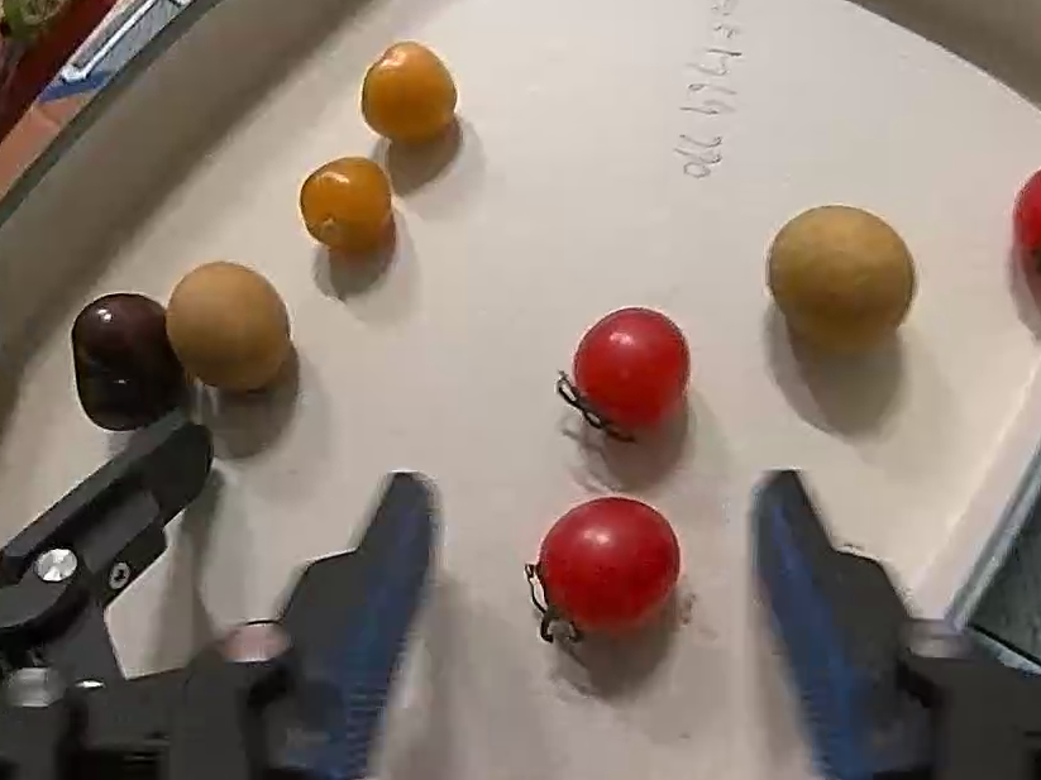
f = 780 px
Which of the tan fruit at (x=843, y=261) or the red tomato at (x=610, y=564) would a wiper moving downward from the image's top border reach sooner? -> the tan fruit
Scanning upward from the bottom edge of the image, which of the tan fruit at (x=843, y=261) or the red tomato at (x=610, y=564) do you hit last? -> the tan fruit
